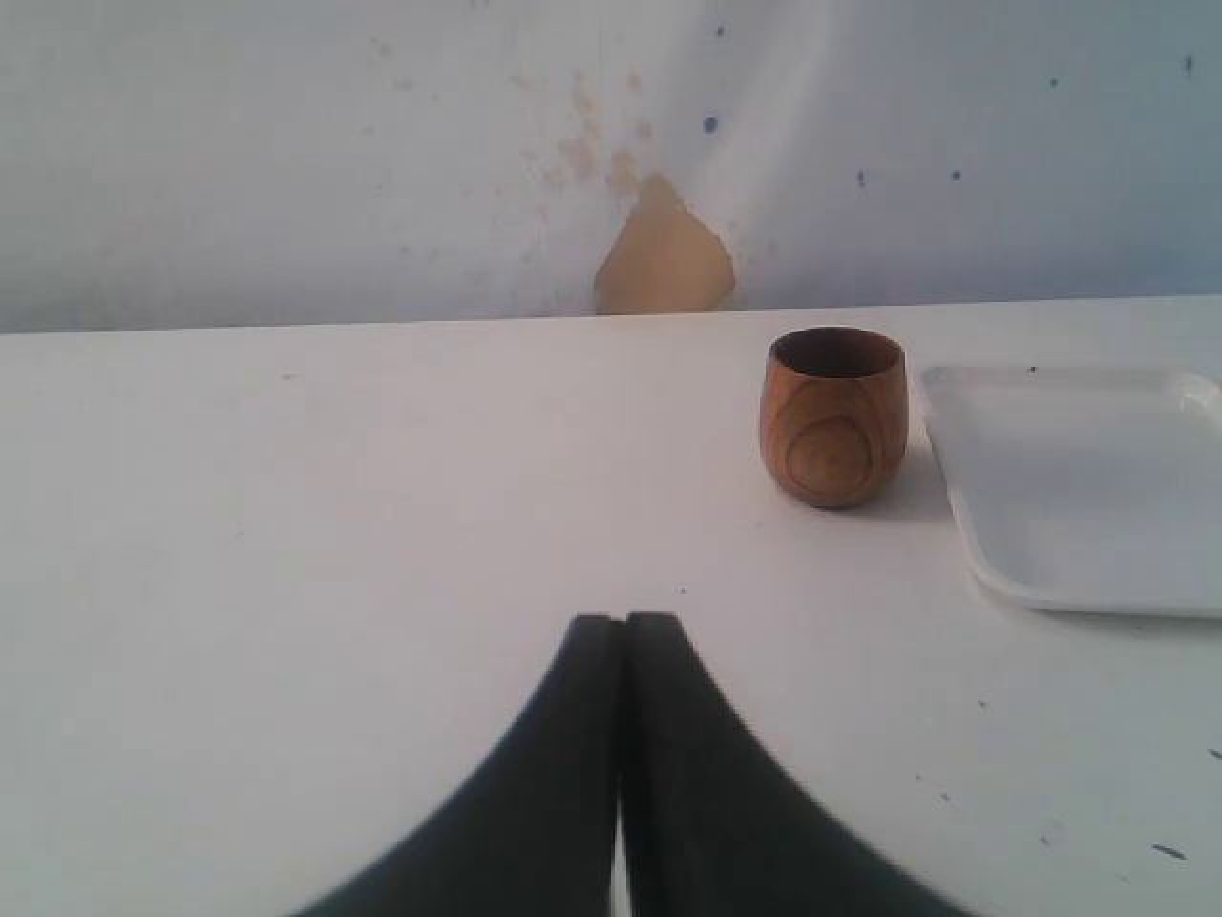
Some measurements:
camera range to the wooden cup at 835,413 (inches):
15.3
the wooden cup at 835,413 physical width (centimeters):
6.1
